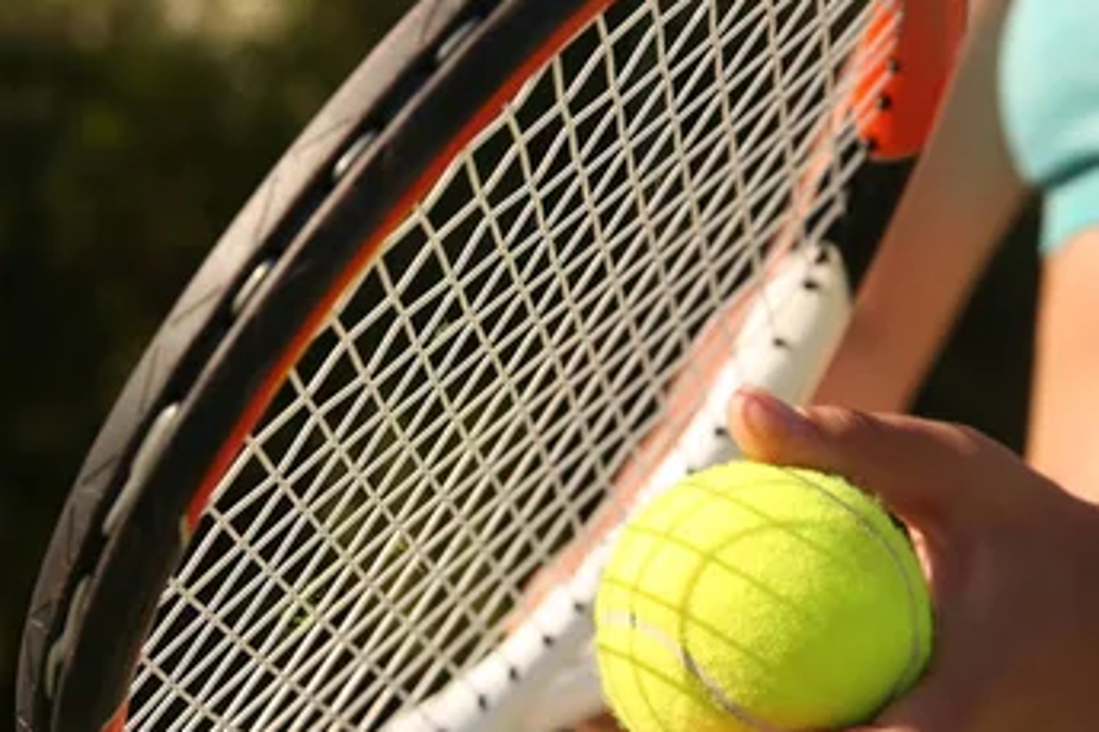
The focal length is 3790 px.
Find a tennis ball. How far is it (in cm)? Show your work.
Pixel: (758, 608)
Opposite edges: (599, 647), (921, 573)
Apparent size = √((921 - 599)² + (647 - 573)²) = 330 px
Physical size ≈ 6.7 cm
Distance from the camera = focal length · physical size / apparent size = 3790 · 6.7 / 330 = 76.9 cm
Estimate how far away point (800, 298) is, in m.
0.96
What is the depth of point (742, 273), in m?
1.00
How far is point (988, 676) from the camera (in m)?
0.69
